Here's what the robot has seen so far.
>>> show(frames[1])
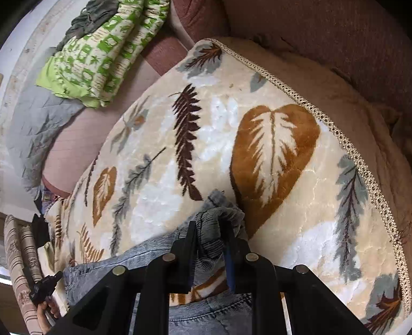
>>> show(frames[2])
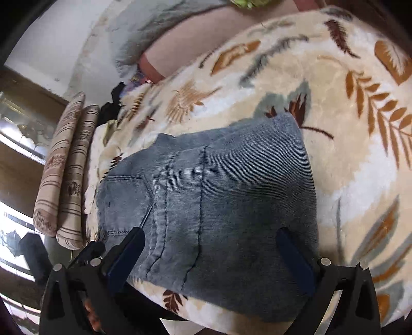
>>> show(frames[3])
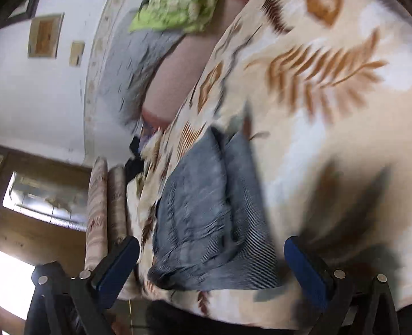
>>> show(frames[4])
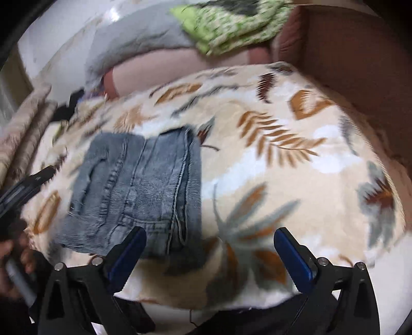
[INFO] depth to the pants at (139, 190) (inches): 6.9
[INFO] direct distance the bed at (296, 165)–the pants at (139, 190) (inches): 8.2
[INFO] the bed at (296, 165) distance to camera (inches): 7.7
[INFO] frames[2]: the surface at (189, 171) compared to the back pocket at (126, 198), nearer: surface at (189, 171)
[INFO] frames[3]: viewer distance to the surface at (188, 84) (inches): 25.2
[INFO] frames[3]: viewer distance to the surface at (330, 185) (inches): 4.3
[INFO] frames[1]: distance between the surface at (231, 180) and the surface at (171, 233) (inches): 3.9
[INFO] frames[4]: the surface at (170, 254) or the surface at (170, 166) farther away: surface at (170, 166)
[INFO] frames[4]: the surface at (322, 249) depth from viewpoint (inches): 5.2
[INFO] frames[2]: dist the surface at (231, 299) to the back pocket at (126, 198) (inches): 9.1
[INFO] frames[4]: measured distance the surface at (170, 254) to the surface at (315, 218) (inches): 6.6
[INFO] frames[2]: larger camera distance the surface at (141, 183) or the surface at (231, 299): surface at (141, 183)
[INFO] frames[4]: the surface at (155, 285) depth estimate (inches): 5.9
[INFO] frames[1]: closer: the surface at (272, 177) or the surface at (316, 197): surface at (316, 197)
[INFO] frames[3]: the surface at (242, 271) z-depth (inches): 5.8
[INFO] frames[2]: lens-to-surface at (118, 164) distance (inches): 10.7
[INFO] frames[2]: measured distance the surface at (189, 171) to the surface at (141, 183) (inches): 4.6
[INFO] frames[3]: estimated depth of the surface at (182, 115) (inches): 22.6
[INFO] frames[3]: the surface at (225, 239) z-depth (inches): 6.7
